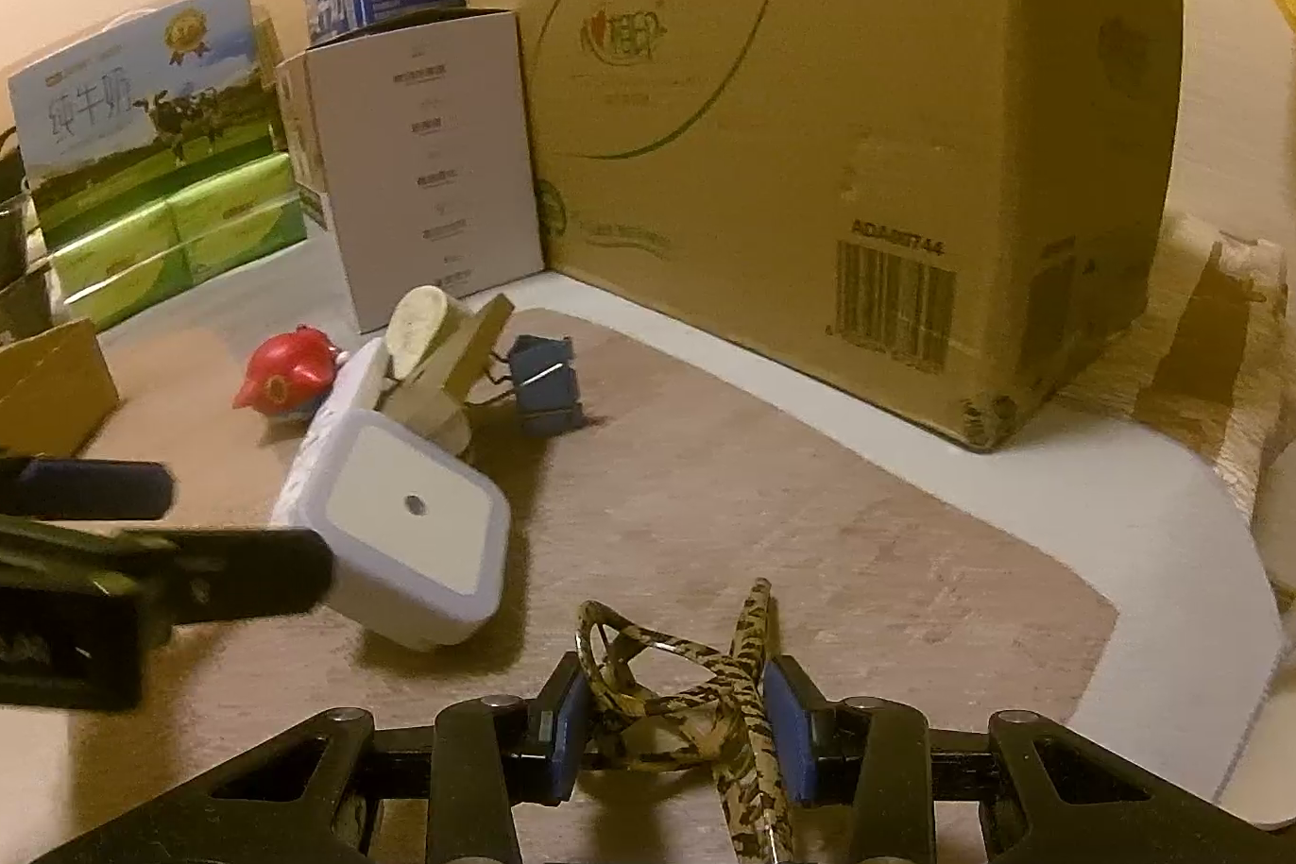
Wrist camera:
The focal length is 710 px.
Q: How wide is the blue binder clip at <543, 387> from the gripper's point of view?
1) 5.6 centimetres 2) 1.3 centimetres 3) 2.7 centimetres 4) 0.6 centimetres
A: 3)
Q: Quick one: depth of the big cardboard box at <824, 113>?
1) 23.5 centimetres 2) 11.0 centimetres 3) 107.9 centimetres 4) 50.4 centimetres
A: 1)
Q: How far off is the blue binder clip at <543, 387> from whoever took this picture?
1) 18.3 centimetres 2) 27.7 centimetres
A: 2)
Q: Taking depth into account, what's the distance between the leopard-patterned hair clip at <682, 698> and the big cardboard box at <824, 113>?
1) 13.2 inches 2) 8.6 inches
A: 2)
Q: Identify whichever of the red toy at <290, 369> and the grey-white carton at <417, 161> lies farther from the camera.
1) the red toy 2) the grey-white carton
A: 2)
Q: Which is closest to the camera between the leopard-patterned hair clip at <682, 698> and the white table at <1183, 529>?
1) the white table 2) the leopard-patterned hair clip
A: 2)
